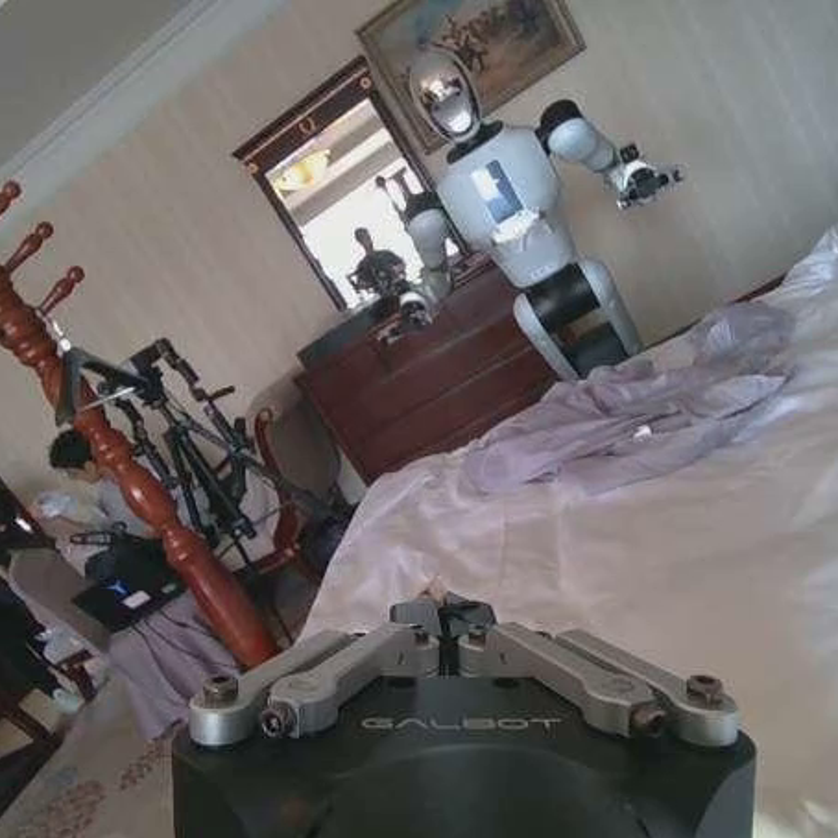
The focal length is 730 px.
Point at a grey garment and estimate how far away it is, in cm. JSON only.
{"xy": [624, 425], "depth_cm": 116.2}
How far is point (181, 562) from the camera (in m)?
1.44
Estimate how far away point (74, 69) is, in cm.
314.7
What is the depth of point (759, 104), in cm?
305.6
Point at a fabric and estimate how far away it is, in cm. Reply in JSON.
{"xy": [813, 563], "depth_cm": 67.6}
